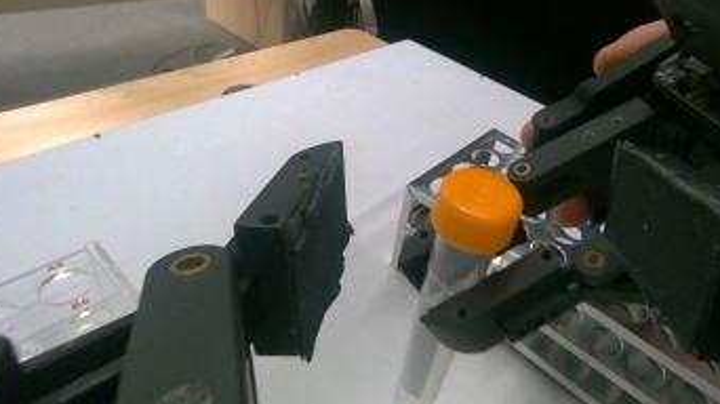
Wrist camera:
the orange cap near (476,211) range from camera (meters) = 0.106
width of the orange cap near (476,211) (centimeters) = 1.9
